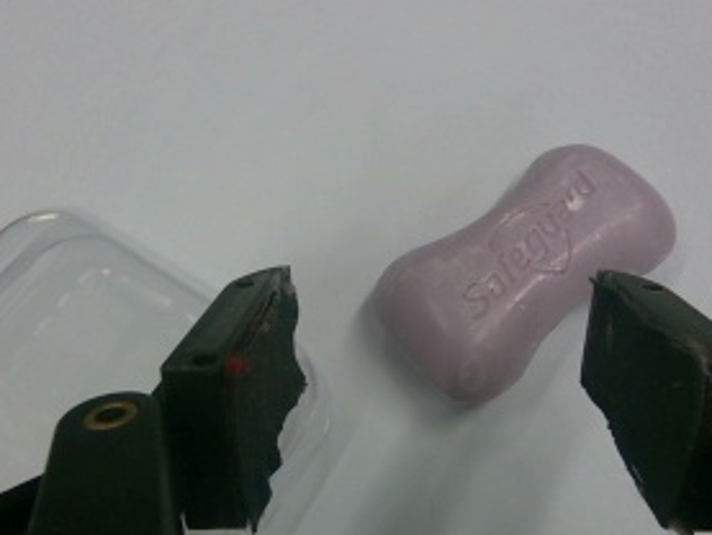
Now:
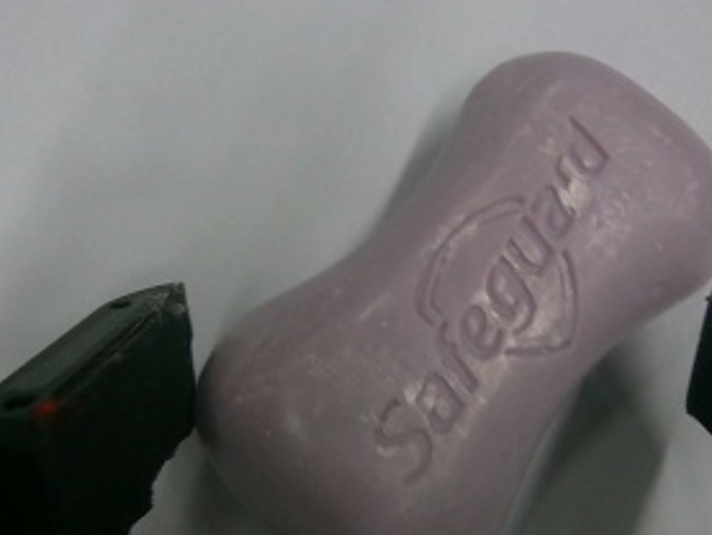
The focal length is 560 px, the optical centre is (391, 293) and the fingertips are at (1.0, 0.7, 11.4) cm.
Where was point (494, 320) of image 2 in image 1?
[526, 255]
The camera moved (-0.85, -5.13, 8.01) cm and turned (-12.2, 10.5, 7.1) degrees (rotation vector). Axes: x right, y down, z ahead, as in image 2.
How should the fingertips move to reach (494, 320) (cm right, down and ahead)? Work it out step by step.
Match in image 1: (526, 255)
Lens distortion: small
Corrected for the turn = (526, 255) rotated by (12.2, -10.5, -7.1) degrees = (411, 124)
Shift in y = 124 − 320 = -196 px
Pixels from centre = 124 − 293 = -169 px
Depth = (focal length × move down − pixels from centre × move ahead) ÷ shift = (560 × (-5.13) − (-169) × 8.01) ÷ (-196) = (-2872.8 − (-1353.69)) ÷ (-196) = -1519.11 ÷ (-196) = 7.8 cm
Right of the camera = (x − centre x) × depth ÷ focal length = (494 − 391) × 7.8 ÷ 560 = 1.4 cm
Down from the camera = (y − centre y) × depth ÷ focal length = (320 − 293) × 7.8 ÷ 560 = 0.4 cm
From the fingertips = (right, down, depth) − fingertips = (1.4, 0.4, 7.8) − (1.0, 0.7, 11.4) = (0.4, -0.3, -3.6) cm
Between the fingers? maybe
